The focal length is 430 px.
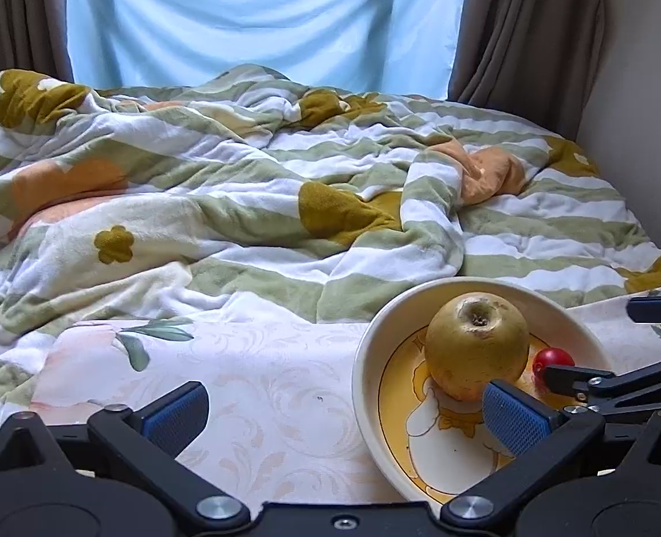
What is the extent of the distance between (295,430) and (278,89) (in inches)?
38.44

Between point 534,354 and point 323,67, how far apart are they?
1266 millimetres

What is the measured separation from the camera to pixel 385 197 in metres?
0.763

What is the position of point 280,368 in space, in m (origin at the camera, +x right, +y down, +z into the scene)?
(-0.034, 0.069, 0.289)

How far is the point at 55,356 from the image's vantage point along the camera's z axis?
27.3 centimetres

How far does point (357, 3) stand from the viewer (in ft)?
3.862

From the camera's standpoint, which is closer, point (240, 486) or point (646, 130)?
point (240, 486)

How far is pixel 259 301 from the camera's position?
1.804 feet

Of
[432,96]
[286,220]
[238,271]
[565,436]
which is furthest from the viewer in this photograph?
[432,96]

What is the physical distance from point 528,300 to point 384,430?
0.506 ft

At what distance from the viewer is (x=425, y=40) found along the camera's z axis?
1279 mm

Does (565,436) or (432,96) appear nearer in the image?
(565,436)

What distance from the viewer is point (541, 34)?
108.4 centimetres

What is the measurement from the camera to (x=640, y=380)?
0.525 feet

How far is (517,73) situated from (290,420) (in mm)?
1340

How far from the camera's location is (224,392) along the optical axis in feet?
0.886

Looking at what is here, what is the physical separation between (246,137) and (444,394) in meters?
0.768

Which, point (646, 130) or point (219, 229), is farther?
point (646, 130)

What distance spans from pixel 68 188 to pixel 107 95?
0.528 meters

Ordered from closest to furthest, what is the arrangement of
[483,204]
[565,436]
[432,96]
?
[565,436], [483,204], [432,96]

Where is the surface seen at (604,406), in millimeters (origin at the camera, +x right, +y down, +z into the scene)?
(127, 63, 161)

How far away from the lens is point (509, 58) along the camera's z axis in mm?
1141

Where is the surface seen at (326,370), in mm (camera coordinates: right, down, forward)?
(-3, 70, 290)
